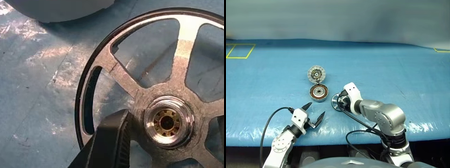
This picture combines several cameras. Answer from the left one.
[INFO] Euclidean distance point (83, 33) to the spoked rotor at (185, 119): 3 inches
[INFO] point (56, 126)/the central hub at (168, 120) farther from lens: point (56, 126)
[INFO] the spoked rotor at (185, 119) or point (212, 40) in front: the spoked rotor at (185, 119)
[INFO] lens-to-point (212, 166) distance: 4 inches
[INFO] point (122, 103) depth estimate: 5 inches
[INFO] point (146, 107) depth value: 4 inches
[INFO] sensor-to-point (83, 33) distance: 6 inches
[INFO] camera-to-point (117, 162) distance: 3 inches
